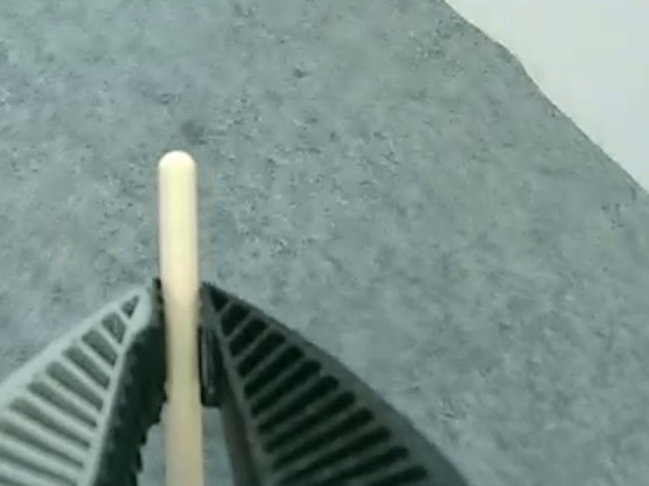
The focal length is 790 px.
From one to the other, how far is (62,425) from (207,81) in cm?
20.2

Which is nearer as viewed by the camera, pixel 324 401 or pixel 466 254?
pixel 324 401

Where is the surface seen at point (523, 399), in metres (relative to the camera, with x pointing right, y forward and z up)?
(0.069, 0.284, -0.054)

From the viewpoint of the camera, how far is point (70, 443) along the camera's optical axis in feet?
0.305

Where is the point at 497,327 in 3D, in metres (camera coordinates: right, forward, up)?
(0.063, 0.296, -0.031)

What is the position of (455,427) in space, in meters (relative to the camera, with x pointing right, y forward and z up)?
(0.042, 0.262, -0.059)

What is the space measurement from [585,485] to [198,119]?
0.180 meters

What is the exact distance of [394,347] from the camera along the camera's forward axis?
0.265 m

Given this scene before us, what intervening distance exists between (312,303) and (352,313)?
0.016 meters

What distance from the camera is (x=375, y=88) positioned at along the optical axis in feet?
1.079

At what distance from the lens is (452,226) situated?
12.23 inches

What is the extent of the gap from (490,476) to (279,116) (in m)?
0.142

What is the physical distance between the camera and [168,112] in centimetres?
26.2

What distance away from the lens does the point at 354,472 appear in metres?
0.091

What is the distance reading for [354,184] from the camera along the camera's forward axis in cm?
29.3

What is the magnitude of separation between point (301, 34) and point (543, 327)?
0.150 m

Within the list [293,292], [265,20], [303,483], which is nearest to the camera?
[303,483]

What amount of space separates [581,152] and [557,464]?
16.5 cm

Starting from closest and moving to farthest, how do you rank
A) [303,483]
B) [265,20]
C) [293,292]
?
[303,483] < [293,292] < [265,20]

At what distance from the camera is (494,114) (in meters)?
0.362

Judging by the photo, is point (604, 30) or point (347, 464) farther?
point (604, 30)

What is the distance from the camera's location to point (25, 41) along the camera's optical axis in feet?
0.804

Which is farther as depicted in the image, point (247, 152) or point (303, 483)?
point (247, 152)
